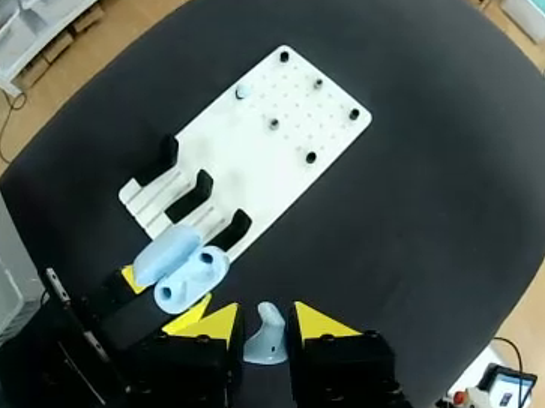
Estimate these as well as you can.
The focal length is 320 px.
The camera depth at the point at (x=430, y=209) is 362 mm.
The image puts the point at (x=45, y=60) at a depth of 1229 mm.
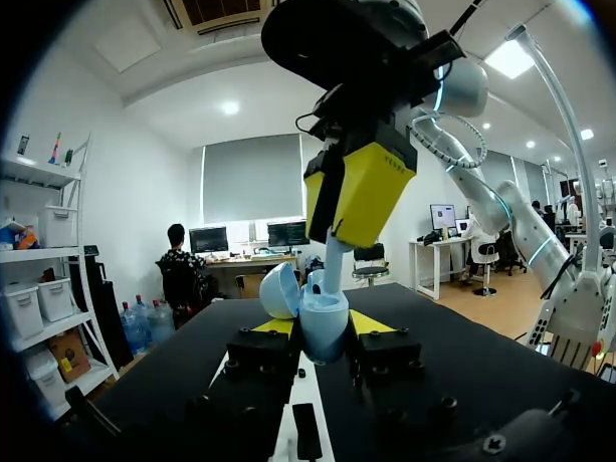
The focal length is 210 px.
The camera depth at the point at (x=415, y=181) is 2816 mm.
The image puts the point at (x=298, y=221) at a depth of 2710 mm.
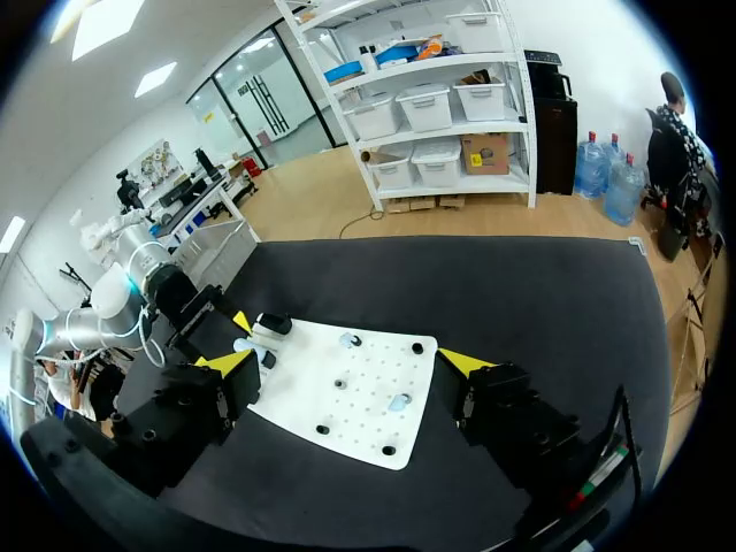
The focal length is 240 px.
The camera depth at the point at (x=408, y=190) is 1614 mm.
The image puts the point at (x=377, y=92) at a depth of 1489 mm.
